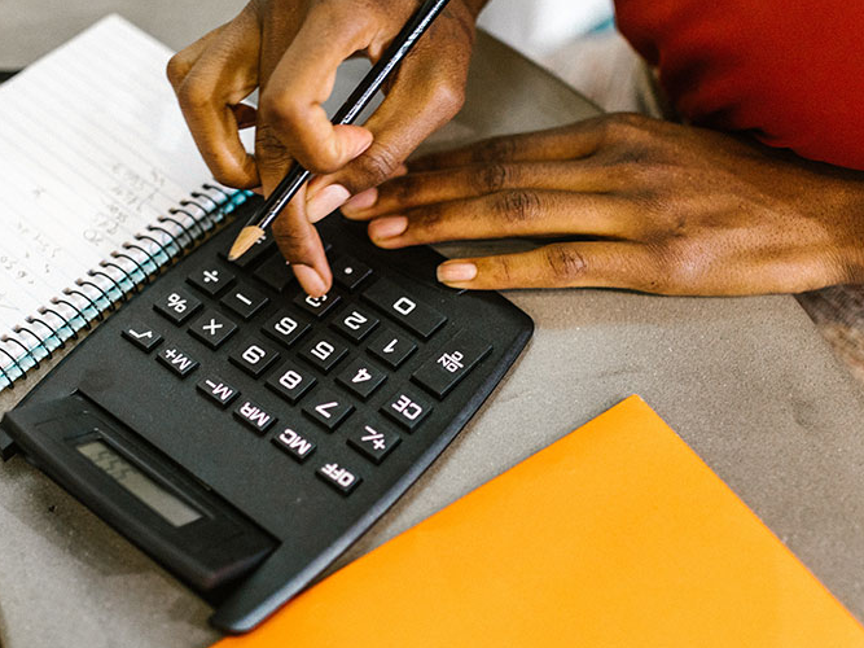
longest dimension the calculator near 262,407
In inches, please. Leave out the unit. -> 7.4
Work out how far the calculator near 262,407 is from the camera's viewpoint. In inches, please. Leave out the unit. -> 16.6
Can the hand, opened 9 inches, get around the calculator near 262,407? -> Yes.
